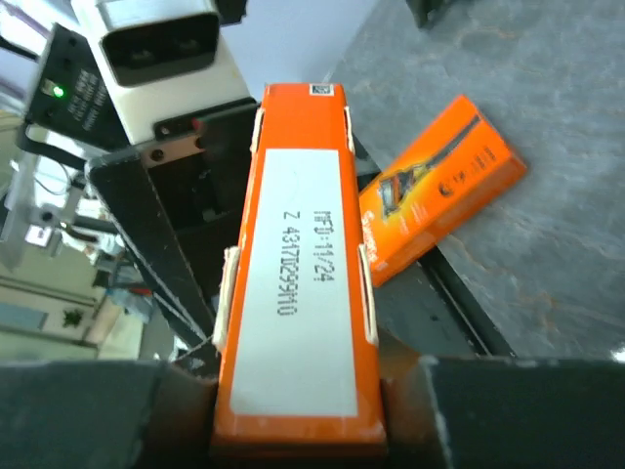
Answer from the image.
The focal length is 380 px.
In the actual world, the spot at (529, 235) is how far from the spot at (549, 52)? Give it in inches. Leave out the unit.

6.5

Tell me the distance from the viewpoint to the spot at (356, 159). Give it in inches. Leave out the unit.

20.4

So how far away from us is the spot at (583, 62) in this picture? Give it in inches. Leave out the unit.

11.4

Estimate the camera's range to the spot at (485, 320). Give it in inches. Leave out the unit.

11.3

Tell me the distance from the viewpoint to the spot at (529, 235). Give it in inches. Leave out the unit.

10.9

